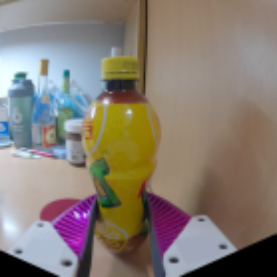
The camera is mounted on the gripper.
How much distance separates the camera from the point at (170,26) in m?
0.243
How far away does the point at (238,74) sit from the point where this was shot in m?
0.121
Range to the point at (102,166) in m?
0.105
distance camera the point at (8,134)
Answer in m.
0.508
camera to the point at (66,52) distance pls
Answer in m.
0.659
